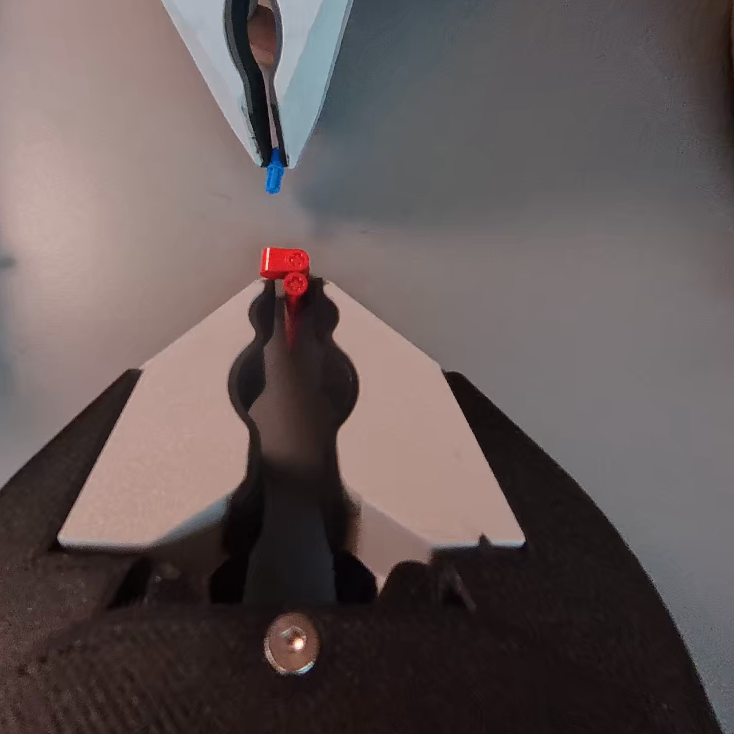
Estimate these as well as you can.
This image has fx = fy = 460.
* **pixel (213, 424) depth from viewpoint:** 8.0 cm
* **pixel (106, 197) depth from viewpoint:** 15.1 cm
* **pixel (313, 449) depth from viewpoint:** 14.4 cm
* **pixel (513, 137) depth from viewpoint:** 17.6 cm
* **pixel (235, 335) depth from viewpoint:** 10.2 cm
* **pixel (257, 523) depth from viewpoint:** 7.8 cm
